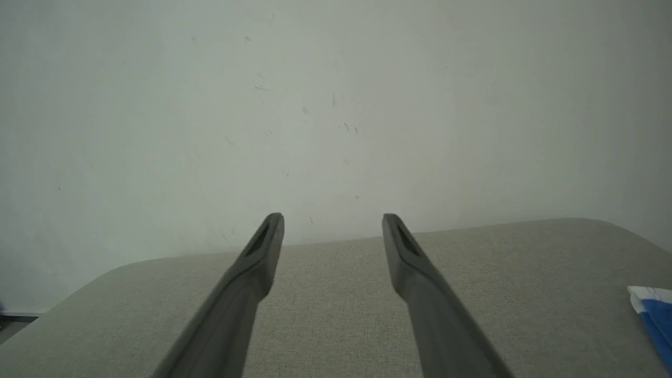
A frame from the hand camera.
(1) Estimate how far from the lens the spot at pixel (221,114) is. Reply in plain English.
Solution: Measured from the camera, the spot at pixel (221,114) is 58.4 cm away.
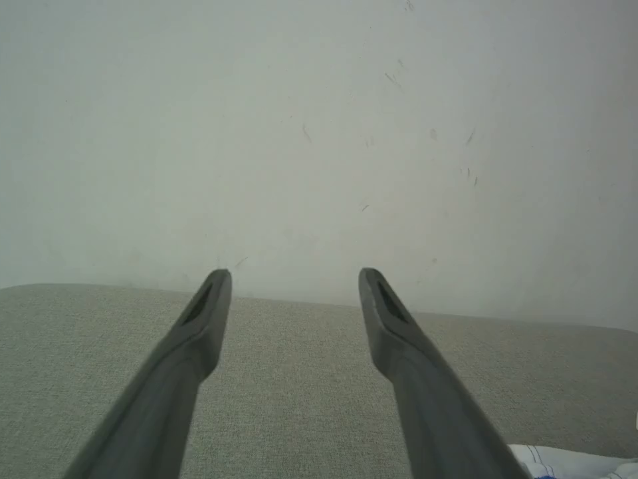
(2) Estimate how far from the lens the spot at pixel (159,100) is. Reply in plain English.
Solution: Measured from the camera, the spot at pixel (159,100) is 46.5 cm away.
